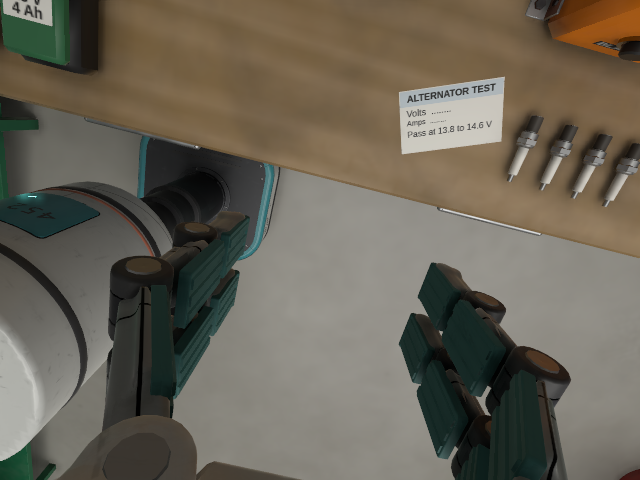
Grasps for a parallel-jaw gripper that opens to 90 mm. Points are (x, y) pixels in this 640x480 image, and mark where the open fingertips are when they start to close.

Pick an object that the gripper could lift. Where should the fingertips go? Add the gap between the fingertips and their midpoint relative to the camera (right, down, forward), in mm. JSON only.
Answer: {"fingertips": [[569, 161], [596, 171]], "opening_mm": 39, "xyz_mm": [341, -95, 430]}

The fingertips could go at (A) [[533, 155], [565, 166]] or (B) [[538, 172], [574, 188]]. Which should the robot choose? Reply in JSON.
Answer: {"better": "A", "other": "blocked"}

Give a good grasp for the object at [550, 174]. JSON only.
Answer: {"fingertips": [[536, 157], [571, 155]]}

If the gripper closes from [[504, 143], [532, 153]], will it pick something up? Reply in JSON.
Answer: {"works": true}

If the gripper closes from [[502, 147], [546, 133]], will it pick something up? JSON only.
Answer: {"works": true}

